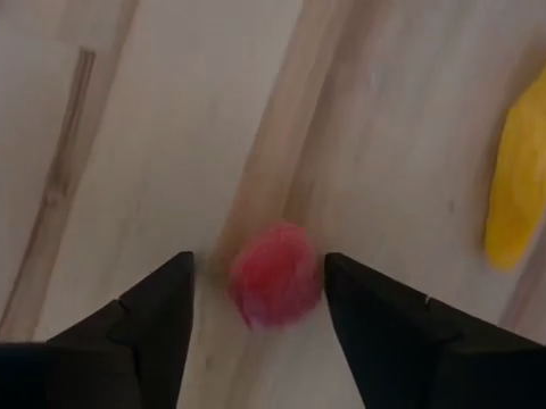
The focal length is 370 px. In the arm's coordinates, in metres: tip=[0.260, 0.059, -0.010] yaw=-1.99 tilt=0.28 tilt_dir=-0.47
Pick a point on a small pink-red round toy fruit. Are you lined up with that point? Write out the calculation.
Small pink-red round toy fruit: at (275, 276)
Where the gripper would land: (261, 272)
Error right in the picture ≈ 0.003 m
Error up in the picture ≈ 0.003 m
Picture right, in the arm's axes = (cos(yaw), sin(yaw)) = (cos(-1.99), sin(-1.99)) = (-0.407, -0.913)
Picture up, in the arm's axes = (-sin(yaw), cos(yaw)) = (0.913, -0.407)
Move = error right · picture right + error up · picture up = 0.003 · (-0.407, -0.913) + 0.003 · (0.913, -0.407) = (0.002, -0.004) m
Goal = tip + move = (0.260, 0.059) + (0.002, -0.004) = (0.262, 0.055) m
Distance to move = √(0.002² + (-0.004)²) = 0.004 m
Lined up (within 0.02 m)? 0.004 < 0.02, so yes
